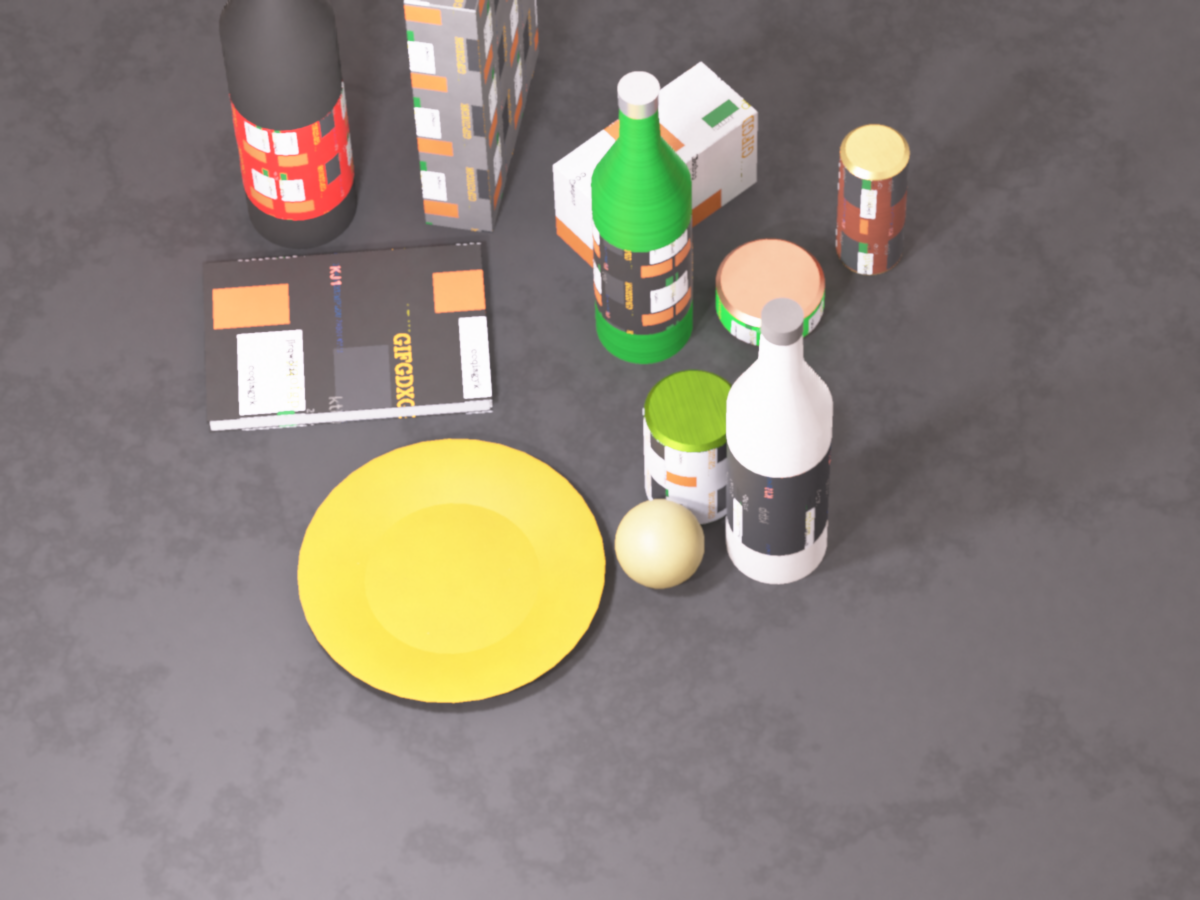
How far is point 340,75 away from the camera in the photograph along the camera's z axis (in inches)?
123.82

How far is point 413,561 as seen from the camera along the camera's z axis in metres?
3.104

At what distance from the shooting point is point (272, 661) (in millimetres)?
3065

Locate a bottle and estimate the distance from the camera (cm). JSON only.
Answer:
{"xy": [778, 455], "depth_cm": 294.1}

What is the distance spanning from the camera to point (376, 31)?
11.113ft

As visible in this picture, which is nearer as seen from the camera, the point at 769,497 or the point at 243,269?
the point at 769,497

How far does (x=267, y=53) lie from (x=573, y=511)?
1.360 feet

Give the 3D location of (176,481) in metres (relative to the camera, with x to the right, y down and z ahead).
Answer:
(-0.326, 0.024, 3.153)

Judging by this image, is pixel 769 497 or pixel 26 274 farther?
pixel 26 274

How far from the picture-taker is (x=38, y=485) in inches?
124.17

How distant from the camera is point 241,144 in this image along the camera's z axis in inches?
125.49

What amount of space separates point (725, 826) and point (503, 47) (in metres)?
0.644

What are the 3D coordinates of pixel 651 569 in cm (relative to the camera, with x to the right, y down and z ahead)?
(3.8, 8.9, 304.7)

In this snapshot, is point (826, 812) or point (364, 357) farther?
point (364, 357)

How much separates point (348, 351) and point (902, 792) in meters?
0.567

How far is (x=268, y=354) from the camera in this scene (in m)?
3.195

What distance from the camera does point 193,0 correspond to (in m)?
3.409

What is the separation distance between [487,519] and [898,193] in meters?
0.405
